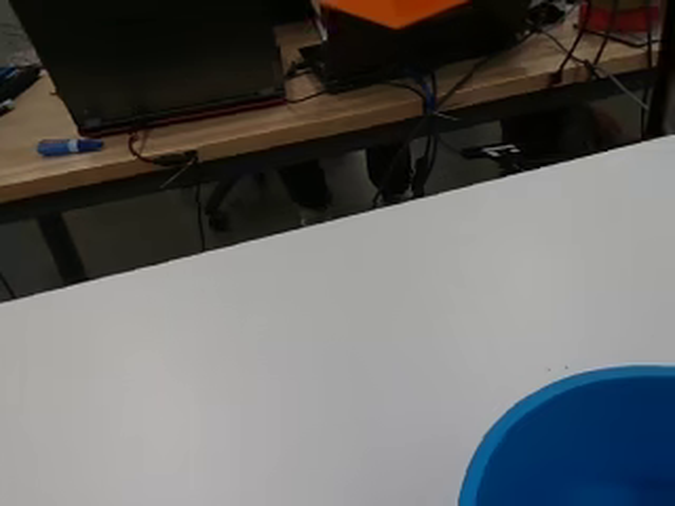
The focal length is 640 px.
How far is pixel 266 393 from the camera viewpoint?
0.43 meters

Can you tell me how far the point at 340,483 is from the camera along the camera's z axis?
1.227 ft

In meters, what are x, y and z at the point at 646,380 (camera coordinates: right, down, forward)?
(0.135, 0.057, 0.286)

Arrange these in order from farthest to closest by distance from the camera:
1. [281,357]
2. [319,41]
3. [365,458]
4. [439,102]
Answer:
[319,41] > [439,102] > [281,357] > [365,458]

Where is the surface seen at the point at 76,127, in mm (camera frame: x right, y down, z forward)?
(-441, -211, 1082)

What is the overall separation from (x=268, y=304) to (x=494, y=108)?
72.4 cm

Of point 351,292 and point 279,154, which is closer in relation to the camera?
point 351,292

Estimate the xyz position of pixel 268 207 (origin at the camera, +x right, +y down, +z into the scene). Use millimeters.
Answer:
(-255, -162, 2274)

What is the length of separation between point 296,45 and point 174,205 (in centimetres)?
118.3

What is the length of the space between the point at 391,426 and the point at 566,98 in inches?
34.48

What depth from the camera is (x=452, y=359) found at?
437 mm

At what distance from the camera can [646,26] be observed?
1.12 m

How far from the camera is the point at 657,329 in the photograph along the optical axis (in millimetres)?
433

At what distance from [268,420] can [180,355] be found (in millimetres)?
98

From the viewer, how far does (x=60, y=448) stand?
42.2 cm

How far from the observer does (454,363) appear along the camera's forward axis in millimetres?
433

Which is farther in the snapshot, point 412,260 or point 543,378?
point 412,260

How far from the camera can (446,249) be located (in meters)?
0.53

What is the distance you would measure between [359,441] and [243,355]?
0.12m

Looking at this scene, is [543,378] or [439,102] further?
[439,102]

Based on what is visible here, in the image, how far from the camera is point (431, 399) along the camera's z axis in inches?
16.23

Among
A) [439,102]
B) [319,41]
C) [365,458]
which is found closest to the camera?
[365,458]

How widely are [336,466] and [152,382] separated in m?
0.15
